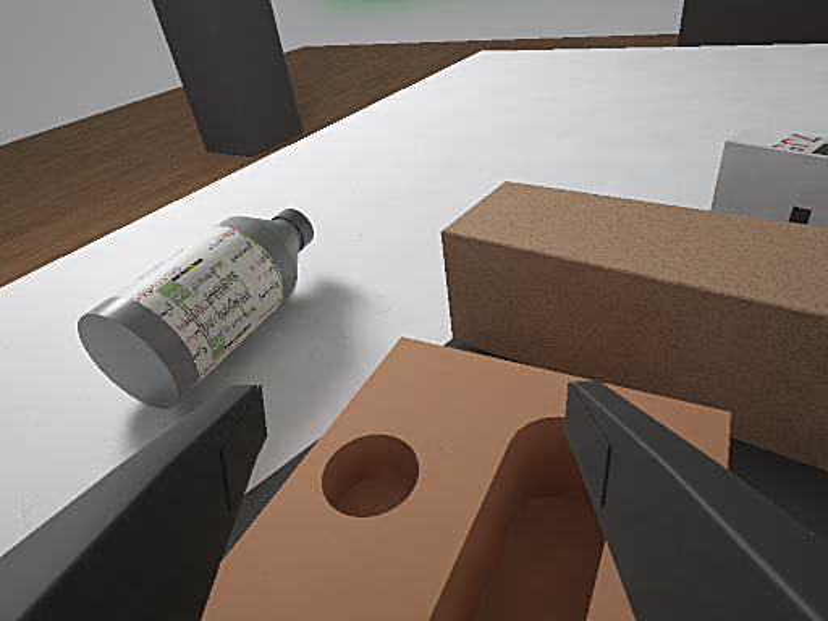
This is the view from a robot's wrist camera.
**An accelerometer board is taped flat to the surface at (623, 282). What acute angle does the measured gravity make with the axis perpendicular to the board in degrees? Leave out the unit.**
90

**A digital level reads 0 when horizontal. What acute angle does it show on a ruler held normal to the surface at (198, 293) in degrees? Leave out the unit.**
43

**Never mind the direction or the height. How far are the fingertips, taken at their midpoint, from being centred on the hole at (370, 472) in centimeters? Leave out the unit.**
3

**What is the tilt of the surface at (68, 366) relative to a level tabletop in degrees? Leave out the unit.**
0

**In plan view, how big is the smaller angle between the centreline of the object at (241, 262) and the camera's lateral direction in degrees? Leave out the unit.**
66

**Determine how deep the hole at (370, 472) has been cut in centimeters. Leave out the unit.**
2

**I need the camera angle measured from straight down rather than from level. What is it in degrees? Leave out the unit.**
55

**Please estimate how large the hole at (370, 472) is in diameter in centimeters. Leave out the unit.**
3

